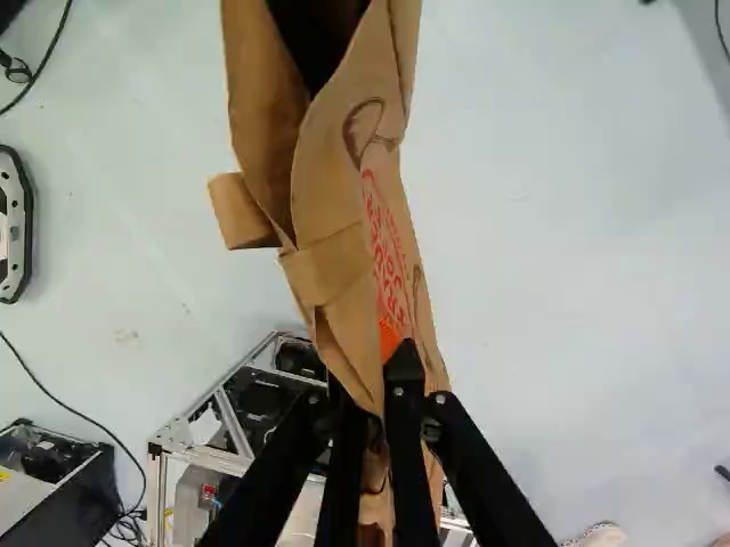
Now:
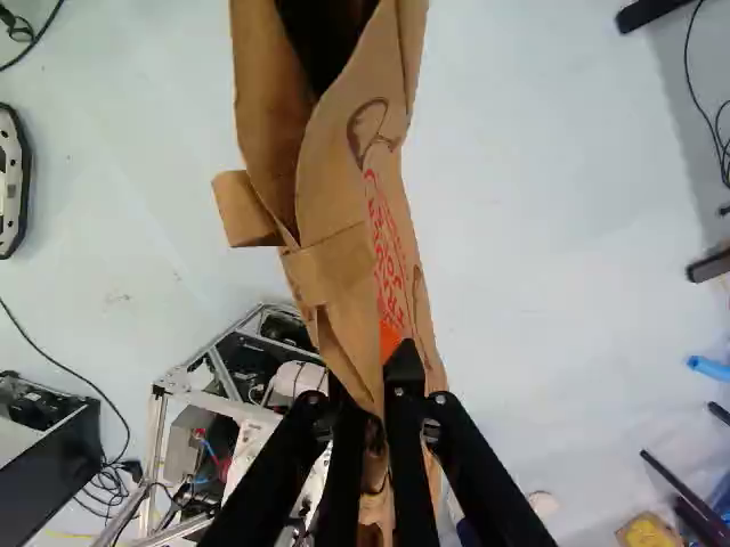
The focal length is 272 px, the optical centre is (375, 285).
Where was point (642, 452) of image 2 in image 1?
[718, 468]
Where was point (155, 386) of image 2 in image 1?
[151, 444]
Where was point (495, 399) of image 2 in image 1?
[544, 421]
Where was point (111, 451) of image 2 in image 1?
[128, 500]
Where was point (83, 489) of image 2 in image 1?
[103, 540]
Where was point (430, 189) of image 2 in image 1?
[449, 191]
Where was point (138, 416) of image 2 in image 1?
hidden
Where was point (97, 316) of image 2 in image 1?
[107, 356]
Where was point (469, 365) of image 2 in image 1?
[510, 383]
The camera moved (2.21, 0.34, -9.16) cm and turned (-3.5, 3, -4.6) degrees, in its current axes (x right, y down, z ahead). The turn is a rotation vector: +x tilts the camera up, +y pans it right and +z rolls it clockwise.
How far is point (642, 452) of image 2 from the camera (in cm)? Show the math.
Same point in image 1: (718, 468)
Lens distortion: too large to triangulate
Estimated depth ≈ 117.8 cm
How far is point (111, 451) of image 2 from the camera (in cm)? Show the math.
Same point in image 1: (128, 500)
Lens distortion: too large to triangulate
Estimated depth ≈ 125.4 cm
